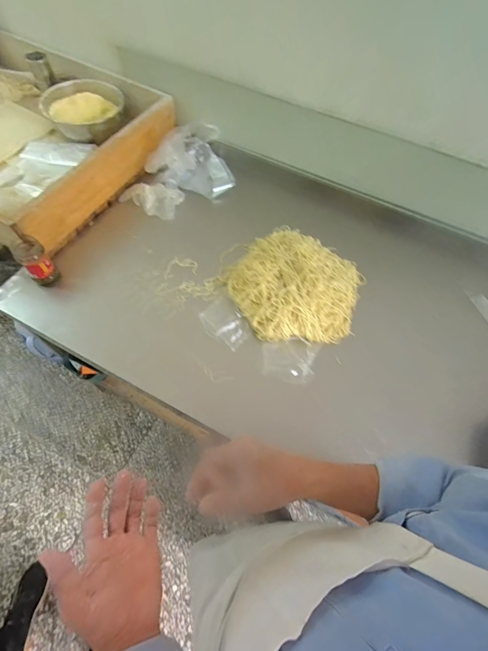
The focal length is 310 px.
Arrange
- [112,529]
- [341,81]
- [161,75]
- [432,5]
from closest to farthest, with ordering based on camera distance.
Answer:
1. [112,529]
2. [432,5]
3. [161,75]
4. [341,81]

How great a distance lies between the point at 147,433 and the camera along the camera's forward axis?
4.448 ft

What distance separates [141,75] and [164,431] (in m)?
1.33

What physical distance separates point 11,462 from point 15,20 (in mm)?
1610

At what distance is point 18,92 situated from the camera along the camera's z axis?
3.571ft

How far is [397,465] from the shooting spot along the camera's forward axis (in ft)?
1.21

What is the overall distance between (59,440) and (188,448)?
55.4cm

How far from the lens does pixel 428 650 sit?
16.9 cm

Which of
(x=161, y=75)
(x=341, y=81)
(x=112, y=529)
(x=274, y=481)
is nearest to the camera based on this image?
(x=274, y=481)

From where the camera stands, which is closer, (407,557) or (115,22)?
(407,557)

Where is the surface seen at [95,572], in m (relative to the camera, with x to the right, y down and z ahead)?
(-0.144, 0.239, 0.297)

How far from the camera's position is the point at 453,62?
0.69 metres

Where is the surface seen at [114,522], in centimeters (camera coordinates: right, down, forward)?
(-15.3, 23.2, 36.2)

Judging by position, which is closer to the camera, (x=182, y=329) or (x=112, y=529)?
(x=112, y=529)

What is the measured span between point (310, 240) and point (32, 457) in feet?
4.58

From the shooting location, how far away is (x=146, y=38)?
3.007ft

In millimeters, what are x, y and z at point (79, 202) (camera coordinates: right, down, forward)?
(-441, -329, 821)

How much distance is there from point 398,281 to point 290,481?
99.2cm

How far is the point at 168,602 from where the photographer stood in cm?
108.0

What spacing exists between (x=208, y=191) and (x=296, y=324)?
551mm

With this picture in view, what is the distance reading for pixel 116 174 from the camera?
2.962ft

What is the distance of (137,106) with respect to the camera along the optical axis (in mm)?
1005

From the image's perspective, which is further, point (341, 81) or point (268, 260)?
point (341, 81)
